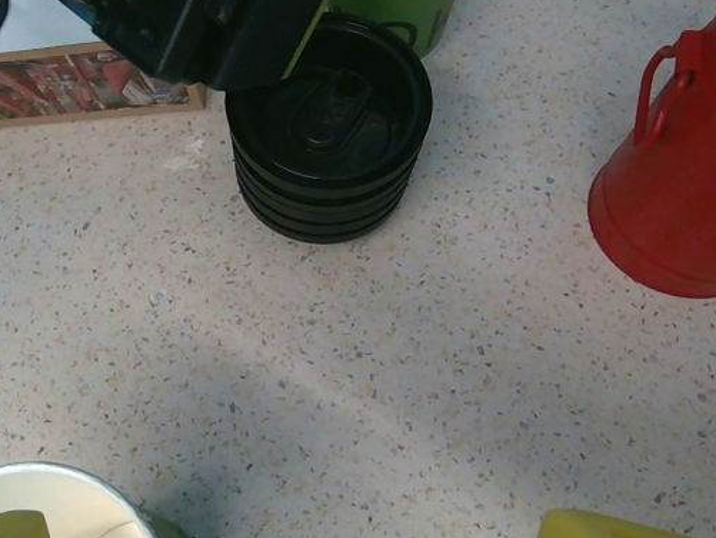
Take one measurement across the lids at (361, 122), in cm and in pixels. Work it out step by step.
True size: about 9.0 cm
Edges: (232, 142), (432, 112)
Apparent size = sqrt((432 - 232)^2 + (142 - 112)^2) = 202 px
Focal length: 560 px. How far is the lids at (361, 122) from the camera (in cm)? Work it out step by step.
Depth = focal length * true size / apparent size = 560 * 9.0 / 202 = 25.0 cm
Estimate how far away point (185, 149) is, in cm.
32.7
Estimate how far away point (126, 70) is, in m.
0.30
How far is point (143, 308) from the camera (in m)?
0.29
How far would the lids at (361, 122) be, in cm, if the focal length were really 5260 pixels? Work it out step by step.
Depth = focal length * true size / apparent size = 5260 * 9.0 / 202 = 234.4 cm
